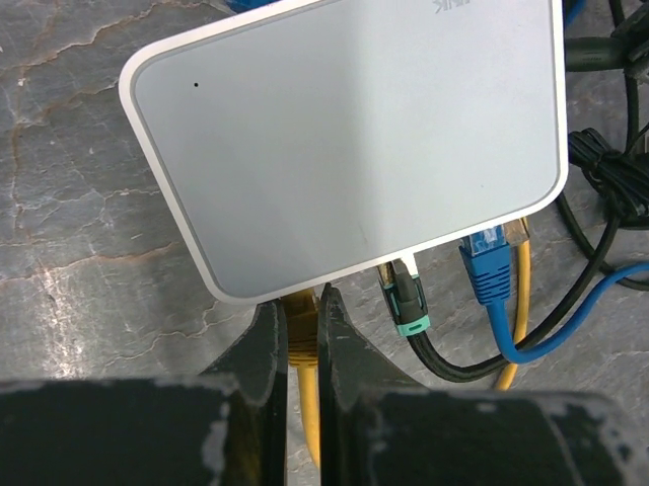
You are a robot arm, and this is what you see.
Tell me if the spot at [259, 275] is nearer to the camera than 3.5 inches. Answer in JSON.
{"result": false}
Length of the straight line joining the yellow plug near [302, 322] and the white switch near [344, 133] in inches? Answer in JSON.
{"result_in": 1.9}
How far off is the white switch near [344, 133] from whoever took this picture in inches? Answer in JSON.
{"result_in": 4.1}
From this vantage point, how far off is the spot at [315, 147] in inches? Answer in JSON.
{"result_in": 4.1}
How far into the scene is the yellow plug near [302, 322], counting from the camera in inches? Answer in JSON.
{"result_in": 4.4}
What distance separates the blue plug near [487, 265] from the black-green plug near [405, 298] in inches? Answer in JSON.
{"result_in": 1.1}
Check which of the black-green plug near [405, 298] and the spot at [621, 246] is farther from the camera. Answer in JSON.
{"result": "spot at [621, 246]"}
Relative to the camera, is the blue plug near [487, 265] farther off than the spot at [378, 207]? Answer in JSON.
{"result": true}
